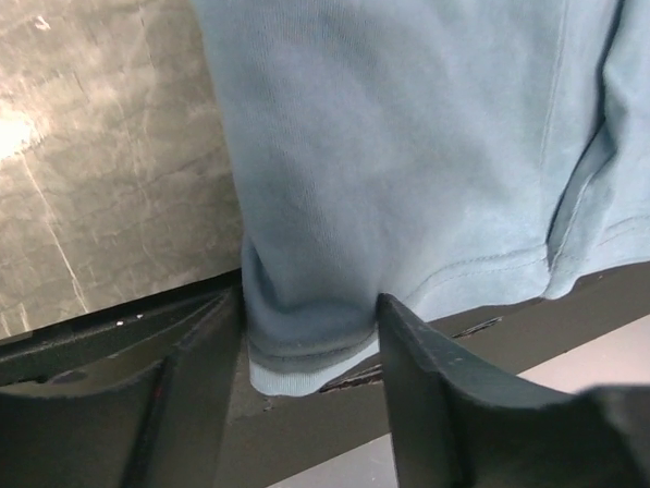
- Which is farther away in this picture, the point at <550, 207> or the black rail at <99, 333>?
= point at <550, 207>
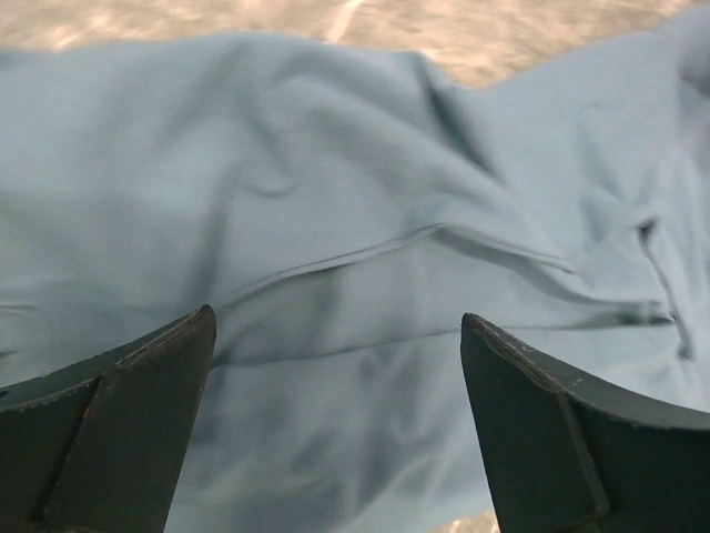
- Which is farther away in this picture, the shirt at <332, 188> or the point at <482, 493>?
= point at <482, 493>
